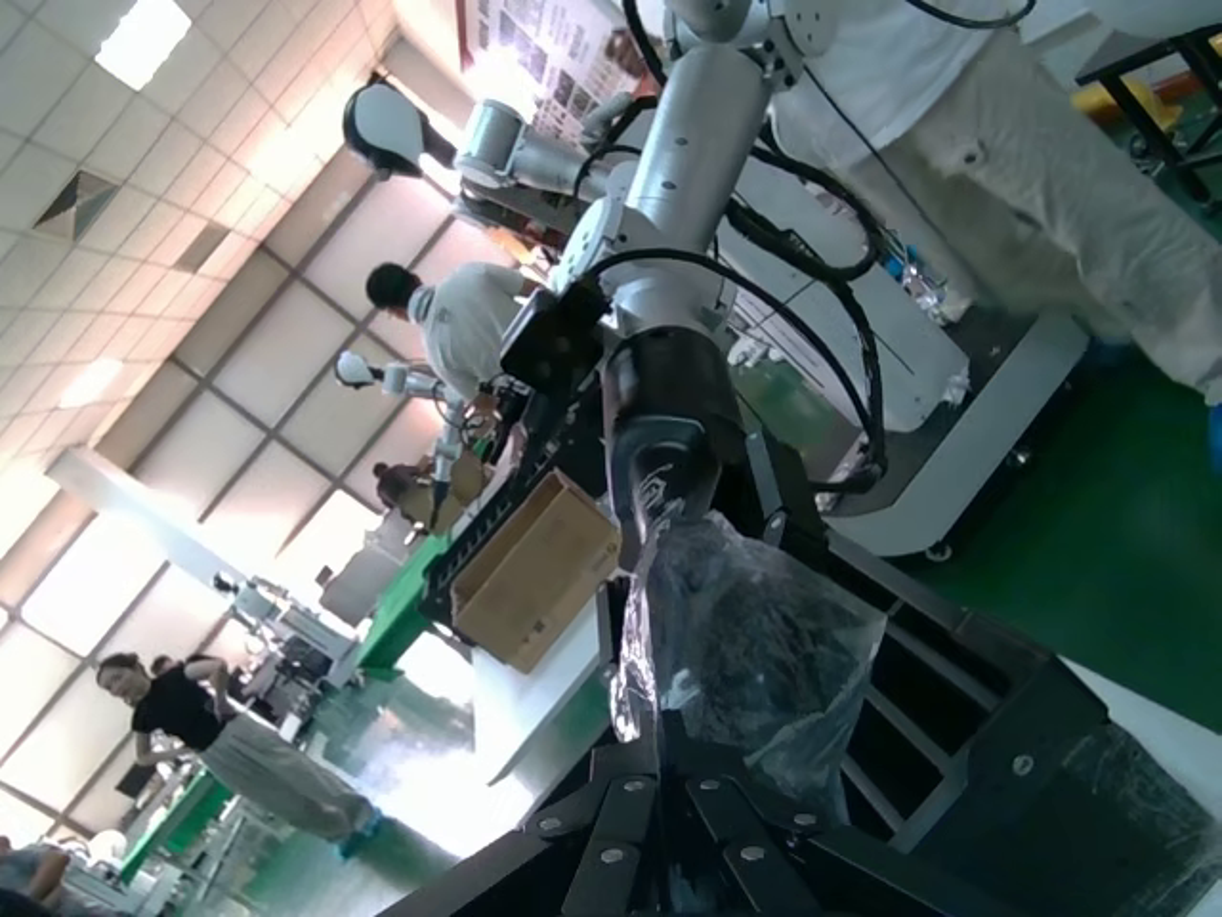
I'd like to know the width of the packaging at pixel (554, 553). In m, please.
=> Roughly 0.32 metres.
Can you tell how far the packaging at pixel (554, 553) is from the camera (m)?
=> Roughly 1.31 metres.
